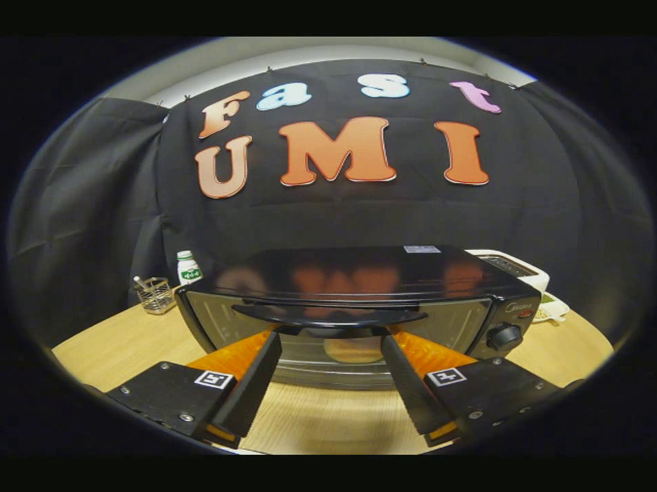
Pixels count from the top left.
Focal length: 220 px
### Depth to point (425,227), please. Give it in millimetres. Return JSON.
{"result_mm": 667}

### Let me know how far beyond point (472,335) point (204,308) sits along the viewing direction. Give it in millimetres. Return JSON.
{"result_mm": 41}

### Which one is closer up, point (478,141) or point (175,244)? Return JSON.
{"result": "point (478,141)"}

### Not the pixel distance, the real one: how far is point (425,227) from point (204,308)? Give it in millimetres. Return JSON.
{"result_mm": 665}

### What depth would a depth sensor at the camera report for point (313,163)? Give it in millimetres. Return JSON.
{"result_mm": 690}

